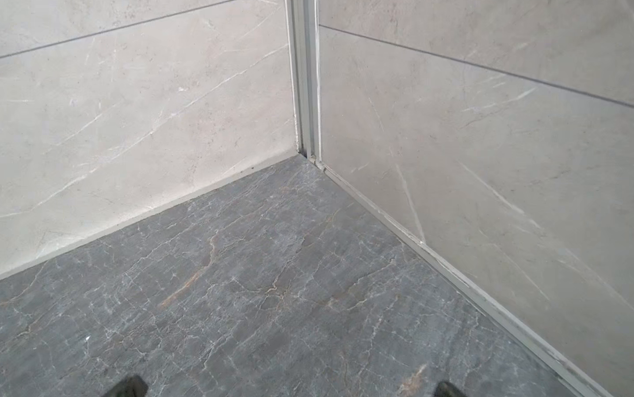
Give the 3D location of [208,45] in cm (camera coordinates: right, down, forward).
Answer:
(-15.3, -19.5, 41.2)

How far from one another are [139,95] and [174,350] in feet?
1.013

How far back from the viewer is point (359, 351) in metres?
0.278

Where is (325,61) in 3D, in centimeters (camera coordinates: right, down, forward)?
(0.9, -18.9, 46.2)

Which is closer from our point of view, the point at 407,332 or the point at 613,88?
the point at 613,88

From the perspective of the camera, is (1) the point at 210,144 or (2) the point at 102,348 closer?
(2) the point at 102,348

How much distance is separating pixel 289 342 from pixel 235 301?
0.254ft

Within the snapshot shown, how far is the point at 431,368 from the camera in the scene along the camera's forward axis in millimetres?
268

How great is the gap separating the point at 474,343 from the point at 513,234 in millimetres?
111

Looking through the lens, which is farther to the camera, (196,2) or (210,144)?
(210,144)

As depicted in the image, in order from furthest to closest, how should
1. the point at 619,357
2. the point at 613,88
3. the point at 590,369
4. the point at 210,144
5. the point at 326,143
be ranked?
1. the point at 326,143
2. the point at 210,144
3. the point at 590,369
4. the point at 619,357
5. the point at 613,88

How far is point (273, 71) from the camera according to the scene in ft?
1.575

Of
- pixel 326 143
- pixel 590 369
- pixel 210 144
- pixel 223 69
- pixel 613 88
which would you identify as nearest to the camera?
pixel 613 88

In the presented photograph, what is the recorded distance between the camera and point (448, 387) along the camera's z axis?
8.5 cm

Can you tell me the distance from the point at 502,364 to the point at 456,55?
26.8 centimetres

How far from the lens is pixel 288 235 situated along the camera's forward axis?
0.394 metres

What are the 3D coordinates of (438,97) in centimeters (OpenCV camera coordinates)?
(12.5, -9.8, 33.7)

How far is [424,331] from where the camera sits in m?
0.293

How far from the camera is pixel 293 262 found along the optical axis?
359 mm

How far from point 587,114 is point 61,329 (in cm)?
52.5

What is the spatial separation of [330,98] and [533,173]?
0.289m

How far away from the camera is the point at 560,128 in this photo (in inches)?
10.32

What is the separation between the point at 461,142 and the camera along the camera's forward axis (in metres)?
0.334
